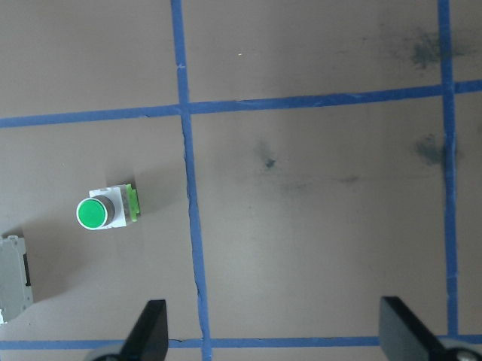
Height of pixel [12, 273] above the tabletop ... 23 millimetres
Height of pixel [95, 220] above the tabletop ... 61 millimetres
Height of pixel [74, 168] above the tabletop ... 0 millimetres
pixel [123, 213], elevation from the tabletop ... 37 millimetres
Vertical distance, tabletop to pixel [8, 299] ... 35 millimetres
